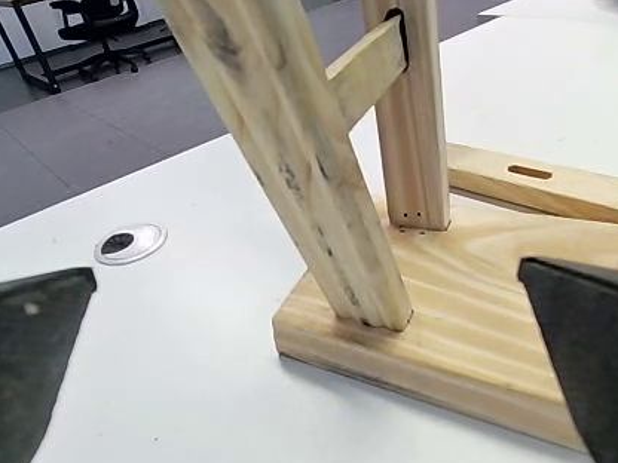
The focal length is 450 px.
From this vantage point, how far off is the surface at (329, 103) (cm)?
15.8 centimetres
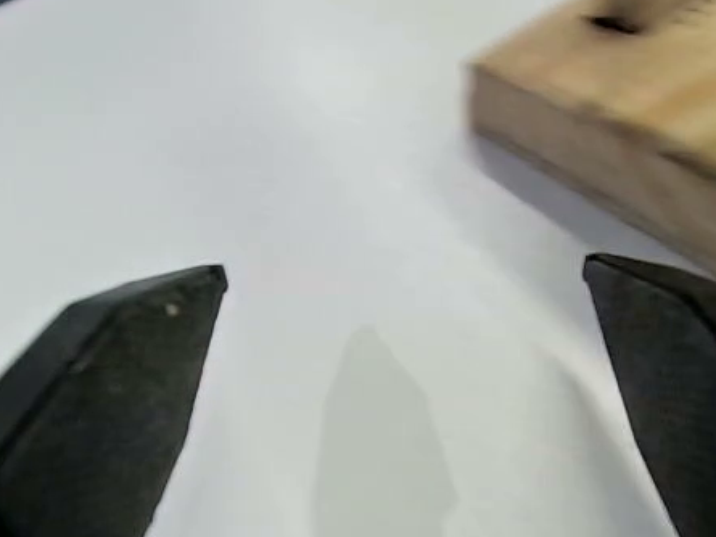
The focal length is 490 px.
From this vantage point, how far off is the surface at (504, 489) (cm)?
10.8 centimetres
